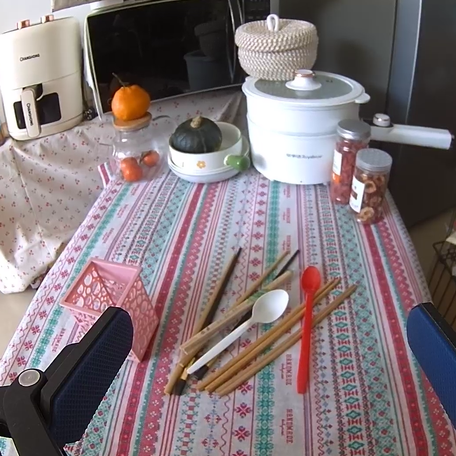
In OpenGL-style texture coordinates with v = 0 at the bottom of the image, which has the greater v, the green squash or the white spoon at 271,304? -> the green squash
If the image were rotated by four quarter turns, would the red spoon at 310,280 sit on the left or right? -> right
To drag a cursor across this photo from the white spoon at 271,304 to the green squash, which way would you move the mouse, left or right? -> left
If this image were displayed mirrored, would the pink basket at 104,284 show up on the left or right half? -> right
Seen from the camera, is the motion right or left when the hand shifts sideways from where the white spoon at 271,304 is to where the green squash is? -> left
